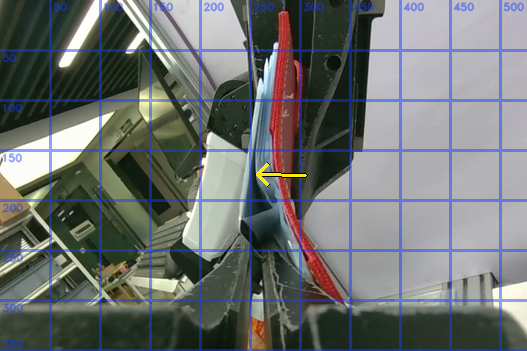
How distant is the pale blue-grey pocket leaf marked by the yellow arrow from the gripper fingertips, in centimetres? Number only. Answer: 2.8
